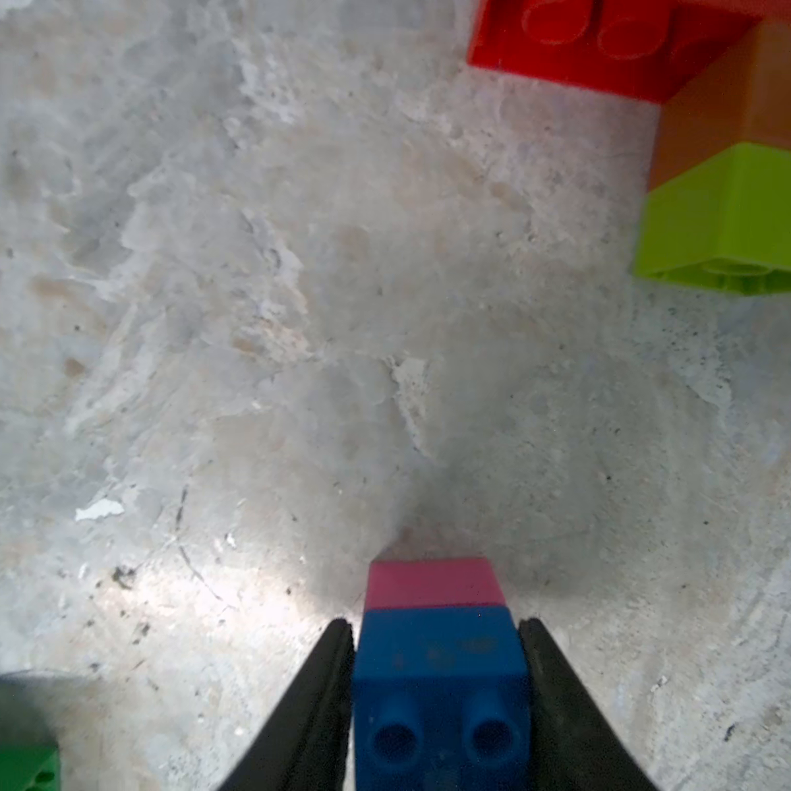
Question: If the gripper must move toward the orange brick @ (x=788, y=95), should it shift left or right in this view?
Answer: right

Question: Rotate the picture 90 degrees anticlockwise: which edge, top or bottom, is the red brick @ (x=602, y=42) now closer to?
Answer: top

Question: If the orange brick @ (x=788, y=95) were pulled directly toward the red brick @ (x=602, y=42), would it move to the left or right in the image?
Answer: left

